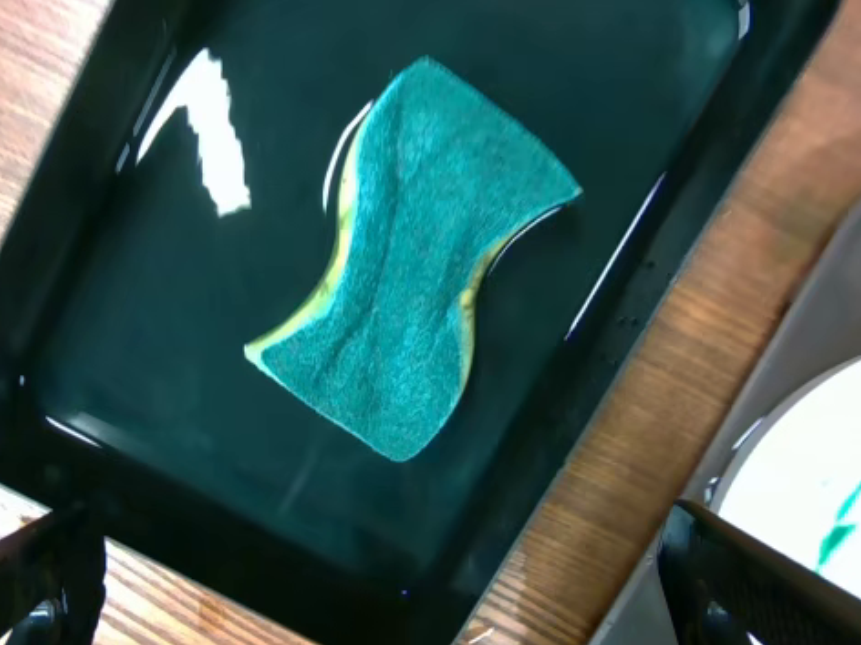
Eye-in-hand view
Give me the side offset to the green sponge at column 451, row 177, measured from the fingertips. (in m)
right: 0.022 m

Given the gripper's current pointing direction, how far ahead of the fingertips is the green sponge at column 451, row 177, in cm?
11.3 cm

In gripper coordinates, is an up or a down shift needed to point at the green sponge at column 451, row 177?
up

